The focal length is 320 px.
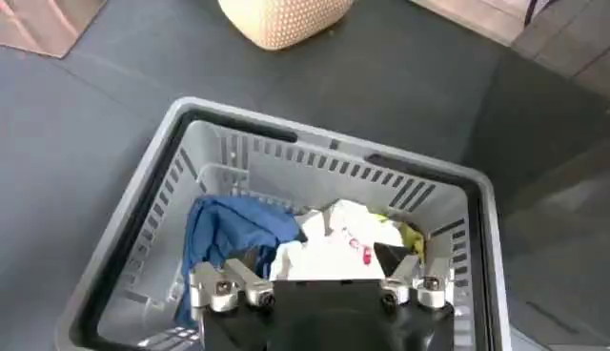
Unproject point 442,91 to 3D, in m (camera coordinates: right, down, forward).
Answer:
(0.350, -0.226, 0.802)

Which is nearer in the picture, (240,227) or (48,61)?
(240,227)

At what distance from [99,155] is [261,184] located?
32.6 centimetres

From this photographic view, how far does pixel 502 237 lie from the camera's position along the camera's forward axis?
1.373 feet

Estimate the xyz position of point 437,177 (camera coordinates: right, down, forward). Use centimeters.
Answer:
(17.4, -0.2, 41.4)

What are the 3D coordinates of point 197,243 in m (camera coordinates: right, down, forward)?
(-0.158, 0.093, 0.458)

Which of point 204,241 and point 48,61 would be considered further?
point 48,61

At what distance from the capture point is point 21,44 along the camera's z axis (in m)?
0.68

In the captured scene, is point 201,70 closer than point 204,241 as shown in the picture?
No

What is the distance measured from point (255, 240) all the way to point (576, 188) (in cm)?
36.3

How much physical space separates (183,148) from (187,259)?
16.6cm

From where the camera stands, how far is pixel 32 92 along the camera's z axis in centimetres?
63.0

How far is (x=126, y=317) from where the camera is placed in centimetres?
34.8

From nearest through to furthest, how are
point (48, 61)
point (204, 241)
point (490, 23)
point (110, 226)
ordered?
point (110, 226), point (204, 241), point (48, 61), point (490, 23)

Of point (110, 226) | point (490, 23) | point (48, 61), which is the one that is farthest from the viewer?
point (490, 23)

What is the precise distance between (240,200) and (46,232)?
32.8cm

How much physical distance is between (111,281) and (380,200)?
356 millimetres

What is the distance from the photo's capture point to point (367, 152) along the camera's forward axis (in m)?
0.40

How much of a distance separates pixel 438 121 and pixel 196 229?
1.962 feet

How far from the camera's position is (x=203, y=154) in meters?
0.45

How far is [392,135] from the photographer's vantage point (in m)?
0.71

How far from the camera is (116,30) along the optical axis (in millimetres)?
742

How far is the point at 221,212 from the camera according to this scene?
0.45 meters
